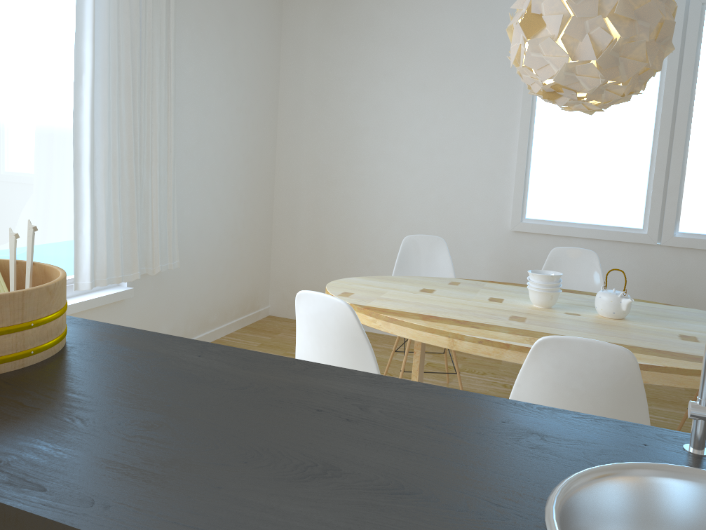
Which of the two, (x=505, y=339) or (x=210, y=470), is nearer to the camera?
(x=210, y=470)

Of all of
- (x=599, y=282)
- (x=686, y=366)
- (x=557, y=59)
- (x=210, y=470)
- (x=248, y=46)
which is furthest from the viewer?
(x=248, y=46)

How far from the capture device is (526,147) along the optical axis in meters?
4.20

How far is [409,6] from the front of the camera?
14.4 ft

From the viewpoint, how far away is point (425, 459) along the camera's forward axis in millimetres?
860

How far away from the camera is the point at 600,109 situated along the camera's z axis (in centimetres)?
243

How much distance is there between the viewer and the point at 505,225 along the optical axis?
14.3ft

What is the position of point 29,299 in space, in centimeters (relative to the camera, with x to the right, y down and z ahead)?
(-56, 6, 109)

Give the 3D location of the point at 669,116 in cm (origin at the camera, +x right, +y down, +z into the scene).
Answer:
(200, -94, 387)

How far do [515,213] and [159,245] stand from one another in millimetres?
2368

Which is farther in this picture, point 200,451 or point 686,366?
point 686,366

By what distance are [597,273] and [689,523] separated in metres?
2.85

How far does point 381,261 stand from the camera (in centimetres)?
474

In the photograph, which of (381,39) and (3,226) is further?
(381,39)

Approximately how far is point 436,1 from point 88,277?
298cm

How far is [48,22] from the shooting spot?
2855 millimetres

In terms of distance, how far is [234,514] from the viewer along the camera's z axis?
0.71 metres

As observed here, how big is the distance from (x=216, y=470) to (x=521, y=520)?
0.37 metres

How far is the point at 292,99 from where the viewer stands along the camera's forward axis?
4808mm

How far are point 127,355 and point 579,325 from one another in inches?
74.6

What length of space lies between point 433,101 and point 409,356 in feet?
5.98

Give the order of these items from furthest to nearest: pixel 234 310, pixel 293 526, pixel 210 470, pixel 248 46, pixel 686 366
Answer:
pixel 234 310 > pixel 248 46 > pixel 686 366 > pixel 210 470 > pixel 293 526

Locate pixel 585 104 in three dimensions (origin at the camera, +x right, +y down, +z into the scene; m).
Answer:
(0.93, -0.64, 2.45)
